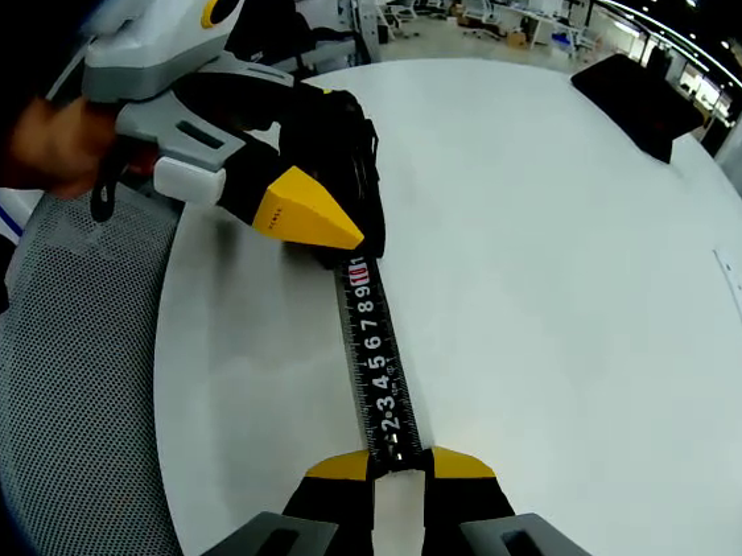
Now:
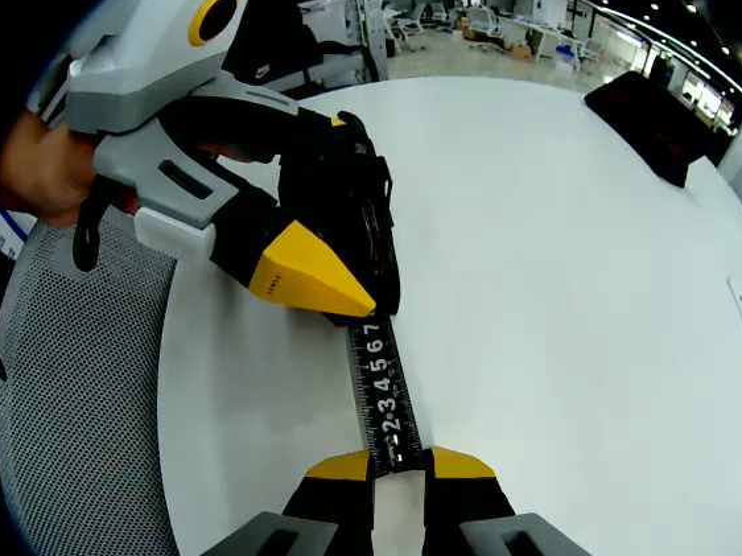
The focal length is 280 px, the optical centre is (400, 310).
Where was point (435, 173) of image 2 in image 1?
[422, 142]
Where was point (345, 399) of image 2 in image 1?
[334, 339]
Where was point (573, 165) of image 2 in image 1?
[556, 138]
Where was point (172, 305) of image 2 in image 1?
[171, 269]
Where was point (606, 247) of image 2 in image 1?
[586, 209]
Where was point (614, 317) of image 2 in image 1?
[595, 271]
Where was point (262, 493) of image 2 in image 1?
[251, 439]
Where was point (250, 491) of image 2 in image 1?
[240, 439]
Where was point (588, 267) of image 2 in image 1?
[567, 225]
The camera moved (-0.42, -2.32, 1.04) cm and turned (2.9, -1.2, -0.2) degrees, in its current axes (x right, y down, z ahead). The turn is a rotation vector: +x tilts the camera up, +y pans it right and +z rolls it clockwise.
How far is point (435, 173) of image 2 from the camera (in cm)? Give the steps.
Match in image 1: (422, 142)
Lens distortion: too large to triangulate
Depth ~ 20.7 cm
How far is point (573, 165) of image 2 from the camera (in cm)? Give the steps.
Match in image 1: (556, 138)
Lens distortion: too large to triangulate
Depth ~ 21.1 cm
